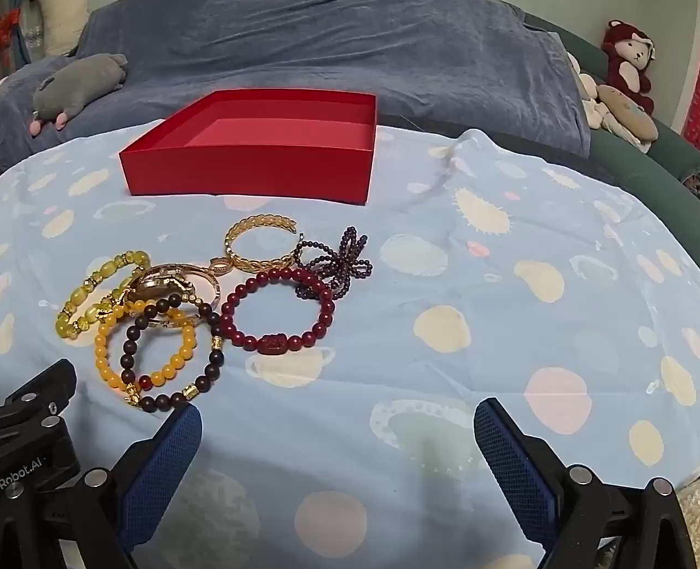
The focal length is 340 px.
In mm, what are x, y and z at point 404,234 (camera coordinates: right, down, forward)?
(42, -38, 258)

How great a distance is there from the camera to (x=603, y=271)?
0.858 ft

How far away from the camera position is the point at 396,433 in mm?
147

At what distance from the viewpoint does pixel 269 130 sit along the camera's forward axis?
1.377 feet

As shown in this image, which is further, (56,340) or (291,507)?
(56,340)

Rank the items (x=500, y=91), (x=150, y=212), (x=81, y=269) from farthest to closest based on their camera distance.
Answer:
1. (x=500, y=91)
2. (x=150, y=212)
3. (x=81, y=269)

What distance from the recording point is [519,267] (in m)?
0.247

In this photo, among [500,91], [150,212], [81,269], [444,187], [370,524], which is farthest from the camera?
[500,91]

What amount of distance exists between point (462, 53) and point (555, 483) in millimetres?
1475

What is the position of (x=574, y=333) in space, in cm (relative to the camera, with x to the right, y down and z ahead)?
(15.9, 3.1, 20.0)

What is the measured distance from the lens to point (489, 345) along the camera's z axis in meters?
0.188

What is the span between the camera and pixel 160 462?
74mm

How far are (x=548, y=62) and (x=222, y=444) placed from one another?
1635mm

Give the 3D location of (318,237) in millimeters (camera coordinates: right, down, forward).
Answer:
(-23, -35, 250)

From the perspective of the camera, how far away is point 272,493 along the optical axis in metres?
0.121

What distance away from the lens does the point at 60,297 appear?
0.187 metres

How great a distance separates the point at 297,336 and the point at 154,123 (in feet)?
1.760

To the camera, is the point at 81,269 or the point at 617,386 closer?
the point at 617,386

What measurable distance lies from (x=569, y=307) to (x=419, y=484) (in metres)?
0.179

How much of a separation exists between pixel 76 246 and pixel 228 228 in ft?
0.491

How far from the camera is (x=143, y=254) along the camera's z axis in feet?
0.719

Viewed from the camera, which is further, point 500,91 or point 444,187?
point 500,91

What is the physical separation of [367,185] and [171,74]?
4.293 feet
